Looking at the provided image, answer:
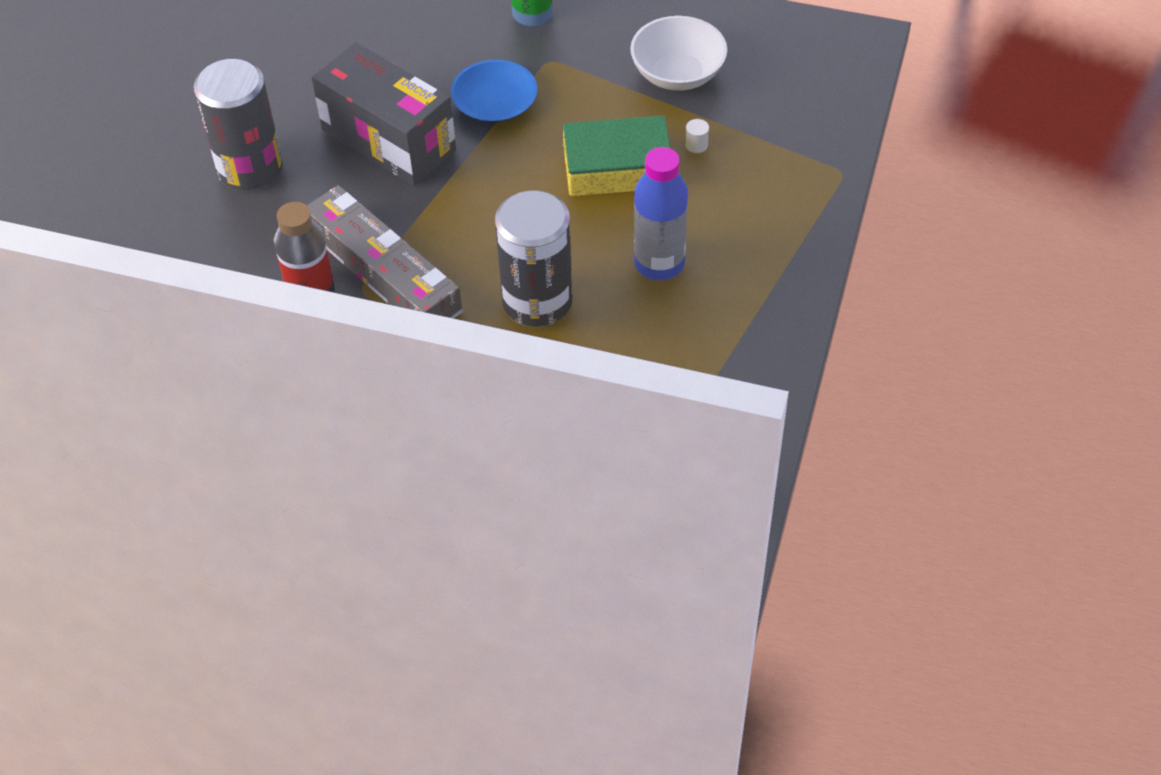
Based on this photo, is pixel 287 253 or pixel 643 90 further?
pixel 643 90

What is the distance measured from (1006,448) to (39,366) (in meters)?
1.65

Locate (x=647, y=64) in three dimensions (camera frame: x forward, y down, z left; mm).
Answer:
(1785, -336, -69)

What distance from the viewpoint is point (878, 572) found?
2.36 meters

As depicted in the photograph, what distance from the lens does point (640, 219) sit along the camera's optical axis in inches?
61.73

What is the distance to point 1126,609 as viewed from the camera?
2.32 meters

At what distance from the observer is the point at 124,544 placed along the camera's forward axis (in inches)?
52.37

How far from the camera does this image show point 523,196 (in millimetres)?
1526

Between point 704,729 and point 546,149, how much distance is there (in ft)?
2.20

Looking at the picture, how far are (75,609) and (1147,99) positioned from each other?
82.67 inches

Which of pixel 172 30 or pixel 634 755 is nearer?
pixel 634 755

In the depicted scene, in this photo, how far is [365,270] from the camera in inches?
63.33

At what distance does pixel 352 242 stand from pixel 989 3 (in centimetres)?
179.1

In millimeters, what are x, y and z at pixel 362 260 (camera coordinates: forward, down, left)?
(1599, -118, 203)

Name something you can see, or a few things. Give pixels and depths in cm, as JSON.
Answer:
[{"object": "can", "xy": [534, 258], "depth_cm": 150.9}, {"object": "bottle", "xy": [660, 217], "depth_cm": 155.3}]

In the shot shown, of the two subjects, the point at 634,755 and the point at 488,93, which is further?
the point at 488,93

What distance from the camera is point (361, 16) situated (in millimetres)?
1850

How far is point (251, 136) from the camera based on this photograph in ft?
5.39
